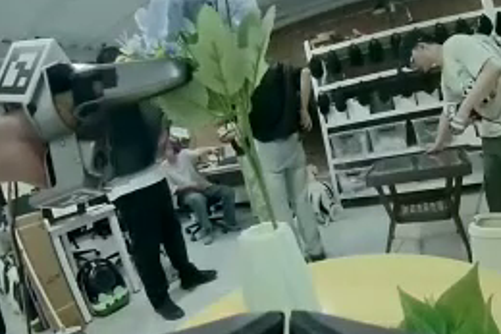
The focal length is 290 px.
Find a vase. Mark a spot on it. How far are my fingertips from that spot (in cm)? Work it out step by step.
Where the fingertips would meet: at (275, 311), depth ≈ 10.7 cm
Vase: at (278, 282), depth ≈ 23.2 cm
Ahead = object depth - fingertip depth = 23.2 - 10.7 = 12.5 cm
Right of the fingertips ≈ -0.6 cm
Down from the fingertips ≈ 3.7 cm
Distance = sqrt(ahead^2 + right^2 + down^2) = sqrt(12.5^2 + (-0.6)^2 + 3.7^2) = 13.0 cm
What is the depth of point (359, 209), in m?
3.197
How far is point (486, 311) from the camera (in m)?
0.208
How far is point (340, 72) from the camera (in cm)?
315.3
